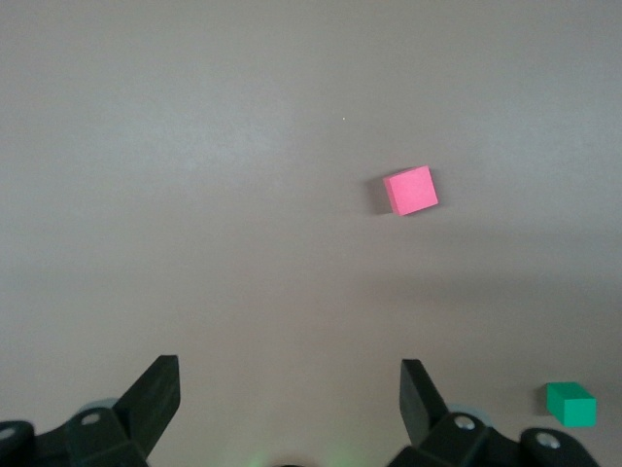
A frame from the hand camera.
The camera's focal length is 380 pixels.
Operator: Is 800 millimeters more than the distance from the fingertips to the red cube near (410, 190)? Reply YES or NO.
Robot: YES
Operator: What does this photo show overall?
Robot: A plain greyish surface is seen from above, with a pink cube right of centre and a green block near the lower right corner. Two black gripper fingers reach in from the bottom edge.
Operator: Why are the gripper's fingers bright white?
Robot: They aren't white; they're black.
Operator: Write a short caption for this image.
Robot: A robot gripper hovers over a bare surface holding two small, colourful blocks.
